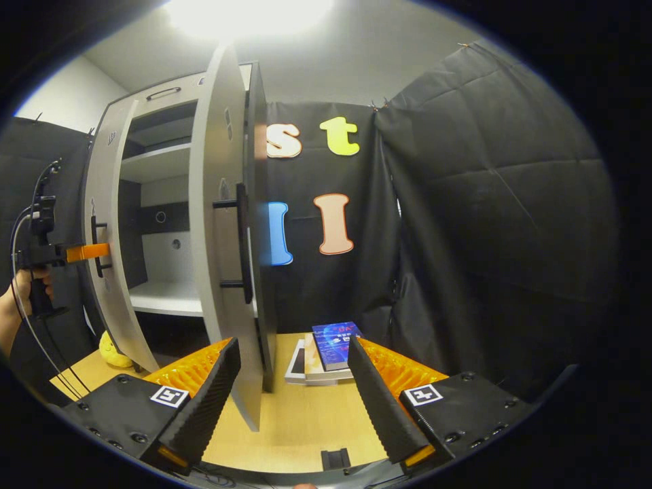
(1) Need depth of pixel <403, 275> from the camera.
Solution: ~0.986 m
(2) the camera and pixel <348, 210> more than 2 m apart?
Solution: No
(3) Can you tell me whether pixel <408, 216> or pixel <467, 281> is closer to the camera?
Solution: Pixel <467, 281>
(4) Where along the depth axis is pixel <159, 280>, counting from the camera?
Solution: ~0.624 m
